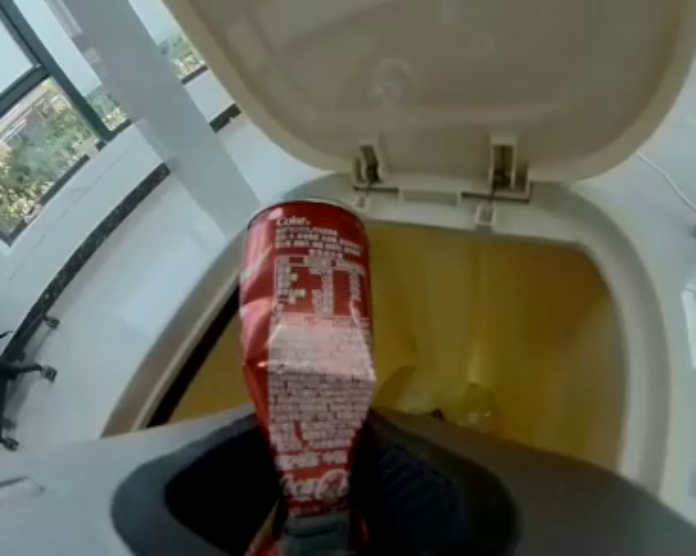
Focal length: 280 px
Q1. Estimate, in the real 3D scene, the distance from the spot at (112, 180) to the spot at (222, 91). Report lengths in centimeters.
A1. 96.2 centimetres

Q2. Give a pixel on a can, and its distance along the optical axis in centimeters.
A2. (305, 312), 9.3 centimetres

